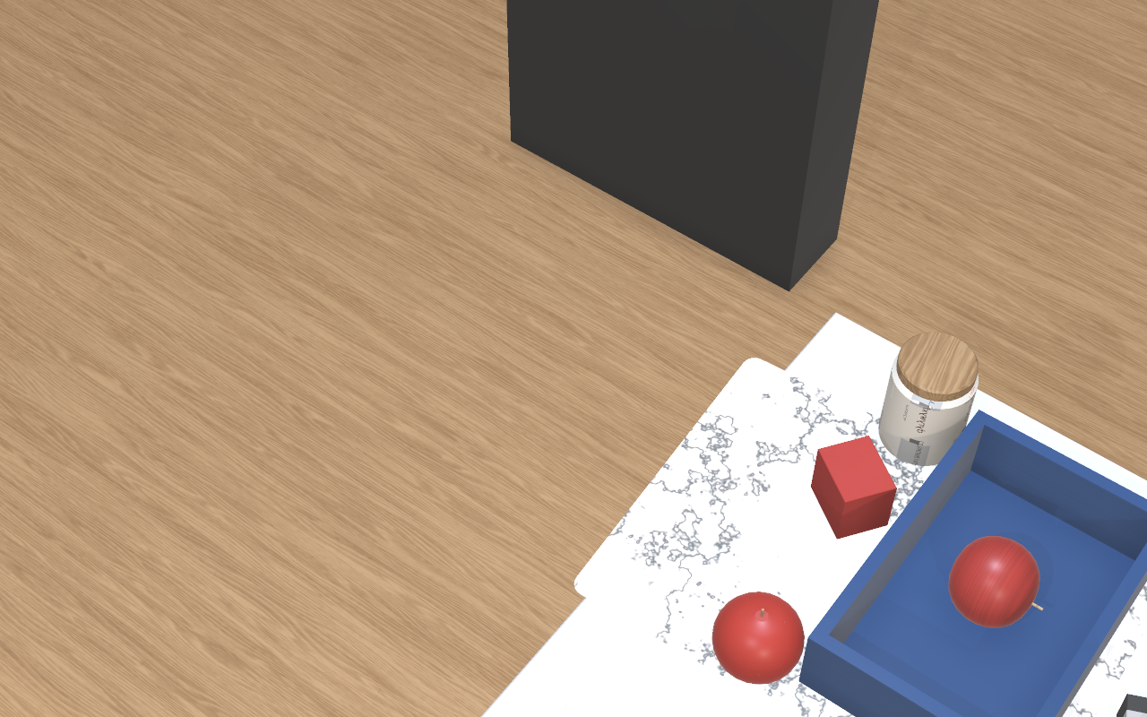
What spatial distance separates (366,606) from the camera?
257.9cm

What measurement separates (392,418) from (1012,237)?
1.118 meters

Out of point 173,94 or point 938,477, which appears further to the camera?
point 173,94

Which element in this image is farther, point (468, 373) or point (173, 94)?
point (173, 94)

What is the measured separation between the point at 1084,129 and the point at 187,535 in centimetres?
175.5

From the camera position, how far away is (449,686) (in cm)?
249.7

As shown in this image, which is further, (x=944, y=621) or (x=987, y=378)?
(x=987, y=378)

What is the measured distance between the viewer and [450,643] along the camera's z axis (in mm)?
2541

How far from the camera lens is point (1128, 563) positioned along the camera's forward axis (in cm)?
161.1

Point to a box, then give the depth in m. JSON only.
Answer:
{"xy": [853, 487], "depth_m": 1.592}

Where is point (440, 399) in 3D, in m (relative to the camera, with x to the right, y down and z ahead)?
(-0.213, 0.065, 2.821)

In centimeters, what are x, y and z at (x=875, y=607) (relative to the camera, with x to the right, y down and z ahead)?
(27.0, 22.3, 158.1)

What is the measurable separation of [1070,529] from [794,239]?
128.6cm

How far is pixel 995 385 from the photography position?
284.4 cm

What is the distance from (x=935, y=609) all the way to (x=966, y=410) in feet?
0.614

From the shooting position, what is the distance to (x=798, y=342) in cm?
289.9

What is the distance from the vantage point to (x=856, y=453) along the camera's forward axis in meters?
1.616

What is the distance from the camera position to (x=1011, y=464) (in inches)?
64.32
